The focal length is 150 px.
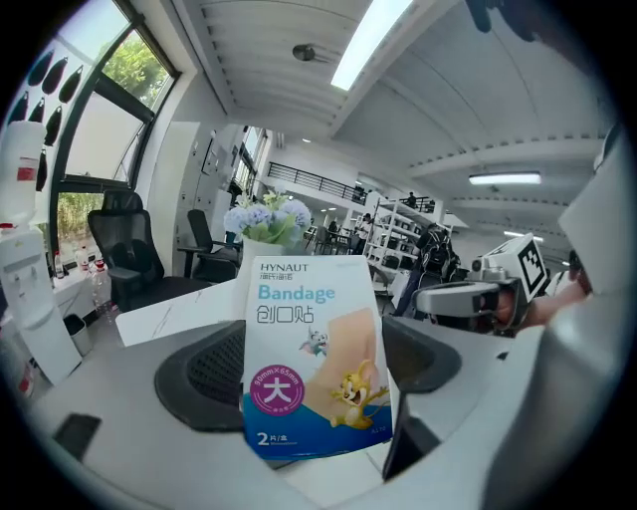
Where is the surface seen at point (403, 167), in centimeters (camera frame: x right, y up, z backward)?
(190.8, 181.0, -276.2)

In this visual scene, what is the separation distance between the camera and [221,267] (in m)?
1.206

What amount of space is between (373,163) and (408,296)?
2559 mm

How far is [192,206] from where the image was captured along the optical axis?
4.585 ft

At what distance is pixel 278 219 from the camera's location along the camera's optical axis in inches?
9.73

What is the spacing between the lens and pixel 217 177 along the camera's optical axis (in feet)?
5.835

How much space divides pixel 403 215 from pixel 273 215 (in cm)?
344.6

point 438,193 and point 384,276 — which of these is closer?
point 384,276

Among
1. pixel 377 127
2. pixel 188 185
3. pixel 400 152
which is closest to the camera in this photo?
pixel 188 185

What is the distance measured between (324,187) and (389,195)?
8.608 feet

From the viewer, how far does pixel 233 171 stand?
346.1cm

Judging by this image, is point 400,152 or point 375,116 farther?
point 400,152

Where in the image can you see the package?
(313, 358)

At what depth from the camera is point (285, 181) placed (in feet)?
17.659

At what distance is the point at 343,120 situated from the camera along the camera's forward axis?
1755 mm

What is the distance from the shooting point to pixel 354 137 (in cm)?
233.1

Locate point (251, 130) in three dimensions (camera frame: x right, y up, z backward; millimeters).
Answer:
(-2073, 3839, -3832)

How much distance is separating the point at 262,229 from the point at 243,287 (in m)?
0.123
